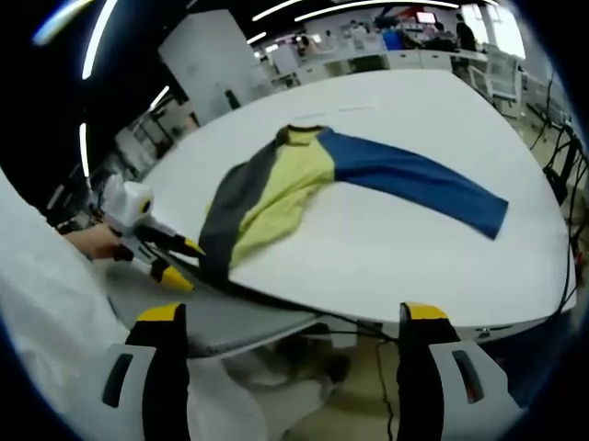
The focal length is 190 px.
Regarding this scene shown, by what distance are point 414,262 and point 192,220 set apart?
1.641ft

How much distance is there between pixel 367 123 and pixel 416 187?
0.874 feet

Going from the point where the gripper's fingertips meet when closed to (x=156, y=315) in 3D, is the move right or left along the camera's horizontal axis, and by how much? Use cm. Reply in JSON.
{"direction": "left", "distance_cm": 8.0}

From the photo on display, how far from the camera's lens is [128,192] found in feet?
0.661

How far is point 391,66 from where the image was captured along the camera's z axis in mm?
1489

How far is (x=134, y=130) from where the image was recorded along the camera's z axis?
3.813 m

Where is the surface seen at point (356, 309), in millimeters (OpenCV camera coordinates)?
(74, 102, 199)

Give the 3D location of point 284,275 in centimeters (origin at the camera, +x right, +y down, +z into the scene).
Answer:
(-1.0, 7.7, 26.8)

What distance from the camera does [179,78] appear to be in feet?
7.633

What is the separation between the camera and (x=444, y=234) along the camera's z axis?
0.656 feet

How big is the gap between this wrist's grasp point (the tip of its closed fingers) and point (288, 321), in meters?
0.090

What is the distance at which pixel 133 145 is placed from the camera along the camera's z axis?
13.125ft

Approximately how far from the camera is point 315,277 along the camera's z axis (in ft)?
0.812

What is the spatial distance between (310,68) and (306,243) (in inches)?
98.45

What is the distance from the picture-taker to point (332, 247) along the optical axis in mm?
265

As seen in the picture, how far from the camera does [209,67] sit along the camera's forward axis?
217.8cm

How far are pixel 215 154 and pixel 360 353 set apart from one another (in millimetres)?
1084

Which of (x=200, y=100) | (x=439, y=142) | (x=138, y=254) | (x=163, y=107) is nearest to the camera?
(x=138, y=254)

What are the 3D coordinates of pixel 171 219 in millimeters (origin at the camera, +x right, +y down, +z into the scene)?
(-392, -5, 554)

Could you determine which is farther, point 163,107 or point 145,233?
point 163,107

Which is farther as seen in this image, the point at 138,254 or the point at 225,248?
the point at 225,248

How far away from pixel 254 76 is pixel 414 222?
2983mm

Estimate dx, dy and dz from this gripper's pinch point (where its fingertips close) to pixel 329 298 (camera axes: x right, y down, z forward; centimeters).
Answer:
(3.5, 3.9, 9.3)

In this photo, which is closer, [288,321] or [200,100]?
[288,321]

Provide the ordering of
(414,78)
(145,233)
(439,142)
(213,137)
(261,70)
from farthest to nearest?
(261,70) > (213,137) > (414,78) > (439,142) > (145,233)

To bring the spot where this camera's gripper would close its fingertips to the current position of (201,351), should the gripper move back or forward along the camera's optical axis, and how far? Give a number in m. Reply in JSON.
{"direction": "back", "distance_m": 0.031}

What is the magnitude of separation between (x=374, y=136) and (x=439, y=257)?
312 mm
